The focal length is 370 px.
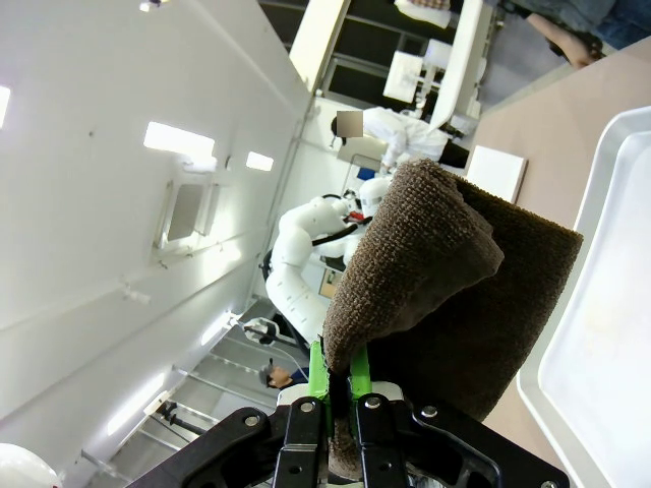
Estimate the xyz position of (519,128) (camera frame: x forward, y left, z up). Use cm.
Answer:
(70.6, -42.2, 26.9)

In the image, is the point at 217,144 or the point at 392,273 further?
the point at 217,144

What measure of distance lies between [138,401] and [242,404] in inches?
47.93

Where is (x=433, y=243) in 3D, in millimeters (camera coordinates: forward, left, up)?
(112, -33, 3)

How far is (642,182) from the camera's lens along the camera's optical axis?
287 millimetres

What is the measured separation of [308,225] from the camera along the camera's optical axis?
1.135 metres

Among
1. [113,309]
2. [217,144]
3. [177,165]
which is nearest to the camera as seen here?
[113,309]

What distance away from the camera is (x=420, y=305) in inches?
4.85

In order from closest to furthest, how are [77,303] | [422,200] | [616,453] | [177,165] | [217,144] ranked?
[422,200], [616,453], [77,303], [177,165], [217,144]

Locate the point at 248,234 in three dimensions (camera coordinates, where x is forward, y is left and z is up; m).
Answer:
(4.981, 1.040, 0.237)

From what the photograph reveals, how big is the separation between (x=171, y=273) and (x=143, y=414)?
1389 millimetres

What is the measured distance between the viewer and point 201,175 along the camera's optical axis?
10.637ft

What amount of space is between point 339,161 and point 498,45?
3.152m

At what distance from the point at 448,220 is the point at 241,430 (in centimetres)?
8.6

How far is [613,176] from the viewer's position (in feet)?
1.117

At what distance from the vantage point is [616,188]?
1.095ft

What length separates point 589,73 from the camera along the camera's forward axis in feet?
1.402

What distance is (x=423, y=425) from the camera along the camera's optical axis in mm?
92

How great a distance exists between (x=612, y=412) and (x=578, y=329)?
4.75 inches

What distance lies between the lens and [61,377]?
1.902 meters

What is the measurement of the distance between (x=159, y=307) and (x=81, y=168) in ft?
5.463

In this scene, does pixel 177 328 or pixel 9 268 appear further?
pixel 177 328

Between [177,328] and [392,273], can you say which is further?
[177,328]
